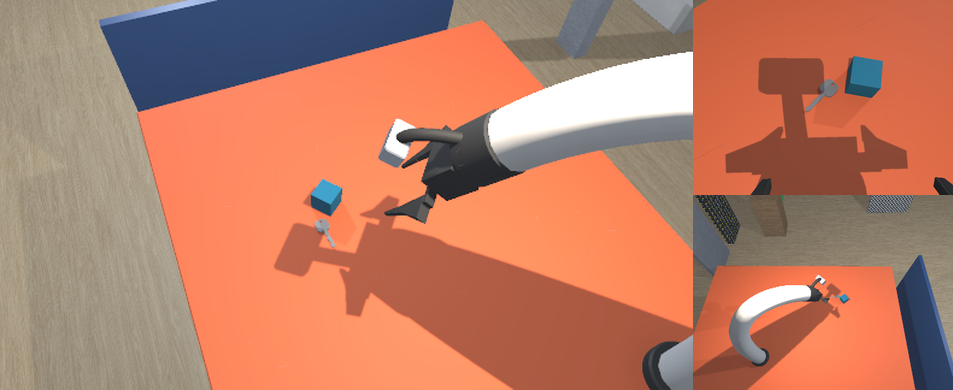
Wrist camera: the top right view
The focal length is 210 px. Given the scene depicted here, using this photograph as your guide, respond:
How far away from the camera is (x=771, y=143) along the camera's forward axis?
0.852 feet

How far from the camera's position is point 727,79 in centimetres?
28.0

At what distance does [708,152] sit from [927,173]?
0.267 meters

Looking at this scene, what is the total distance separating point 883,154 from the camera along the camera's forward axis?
10.50 inches

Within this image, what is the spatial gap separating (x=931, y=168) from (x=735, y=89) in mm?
267

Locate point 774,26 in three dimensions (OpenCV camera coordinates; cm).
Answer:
(-7.2, -10.5, 31.1)

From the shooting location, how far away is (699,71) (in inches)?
11.05

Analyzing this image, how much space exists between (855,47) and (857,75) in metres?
0.071

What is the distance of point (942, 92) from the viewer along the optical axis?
0.299 metres

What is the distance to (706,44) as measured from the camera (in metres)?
0.294

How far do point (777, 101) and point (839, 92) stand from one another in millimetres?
83

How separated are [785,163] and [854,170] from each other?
0.083 metres

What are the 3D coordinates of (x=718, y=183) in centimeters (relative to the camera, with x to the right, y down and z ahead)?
(-12.1, 10.0, 24.1)

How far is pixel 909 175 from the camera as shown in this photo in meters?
0.262

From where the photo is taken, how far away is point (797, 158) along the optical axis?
0.257 metres

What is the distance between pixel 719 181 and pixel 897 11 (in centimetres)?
34.3

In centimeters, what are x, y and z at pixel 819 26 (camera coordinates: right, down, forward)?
(-0.5, -10.6, 31.7)

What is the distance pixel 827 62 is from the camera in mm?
299
